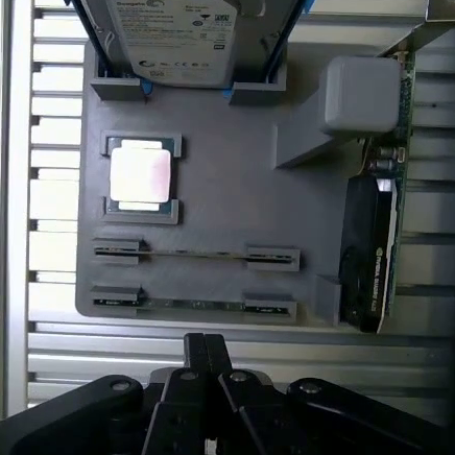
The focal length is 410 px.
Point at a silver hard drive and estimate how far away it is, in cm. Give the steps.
Pixel: (174, 30)
Opposite edges: (94, 32), (288, 32)
Apparent size = 288 - 94 = 194 px
True size ≈ 10.2 cm
Distance = focal length × true size / apparent size = 410 × 10.2 / 194 = 21.6 cm
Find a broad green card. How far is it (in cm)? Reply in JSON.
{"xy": [378, 230], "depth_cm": 22.8}
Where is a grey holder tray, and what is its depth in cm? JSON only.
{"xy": [257, 204], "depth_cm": 30.2}
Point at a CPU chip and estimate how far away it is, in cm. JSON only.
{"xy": [142, 175], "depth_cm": 29.0}
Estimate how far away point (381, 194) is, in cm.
22.6
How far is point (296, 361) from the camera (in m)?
0.32
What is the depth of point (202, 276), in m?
0.30
